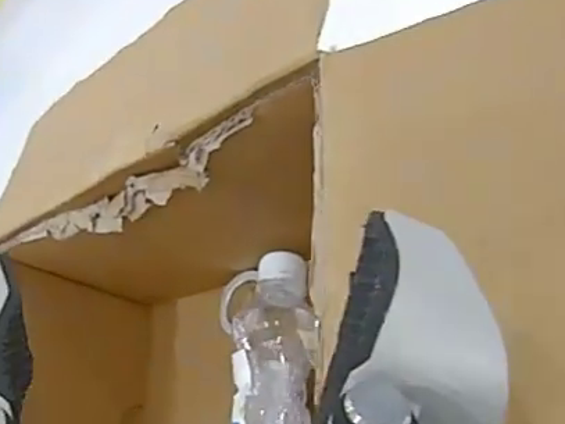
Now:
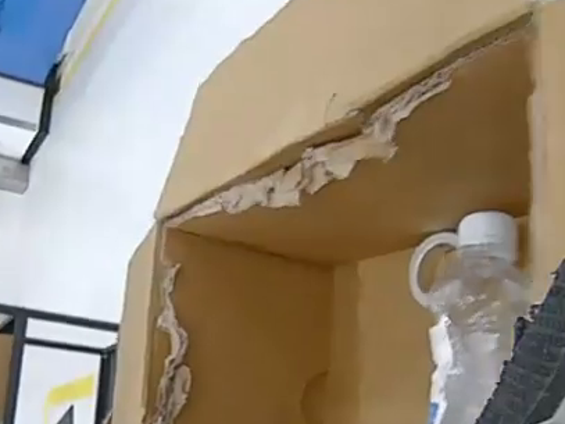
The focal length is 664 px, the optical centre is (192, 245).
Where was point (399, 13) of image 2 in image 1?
[214, 59]
